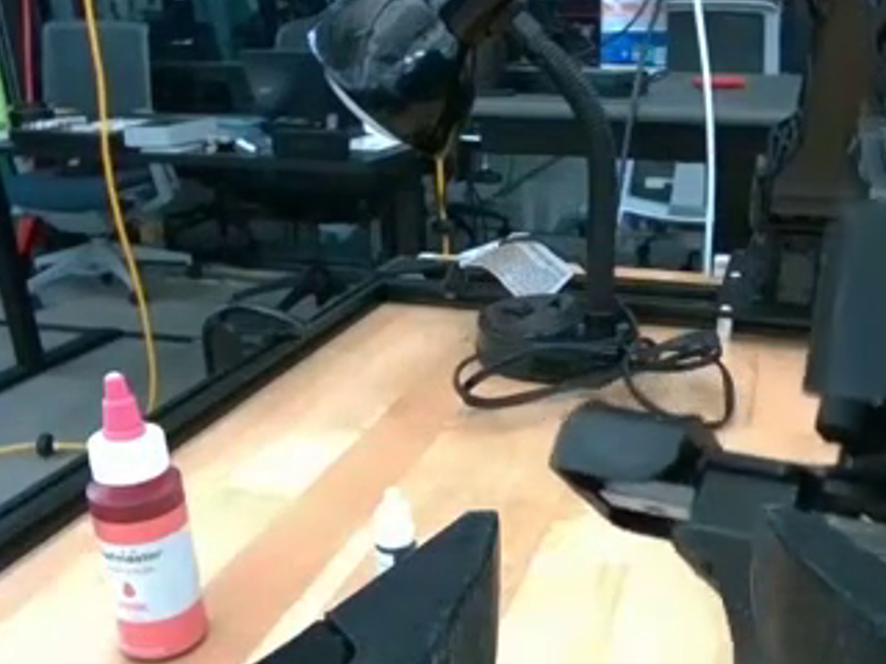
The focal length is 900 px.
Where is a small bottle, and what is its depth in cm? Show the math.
Pixel: (137, 502)
Endpoints: (111, 374), (167, 656)
Span in pixels = √((167 - 111)² + (656 - 374)²) = 288 px
True span ≈ 11.8 cm
Depth = focal length · true span / span in pixels = 900 · 11.8 / 288 = 36.9 cm
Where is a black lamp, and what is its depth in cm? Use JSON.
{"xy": [400, 37], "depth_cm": 60.9}
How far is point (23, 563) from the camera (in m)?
0.428
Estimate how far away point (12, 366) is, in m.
2.878
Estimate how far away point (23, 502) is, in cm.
45.1
